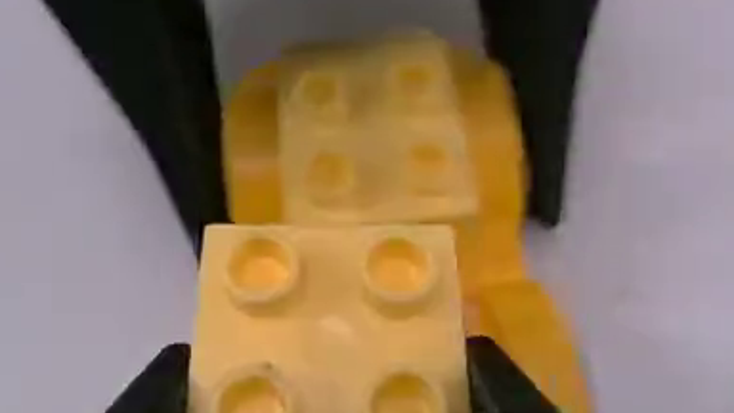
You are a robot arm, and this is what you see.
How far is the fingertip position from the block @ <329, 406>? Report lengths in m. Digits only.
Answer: 0.013
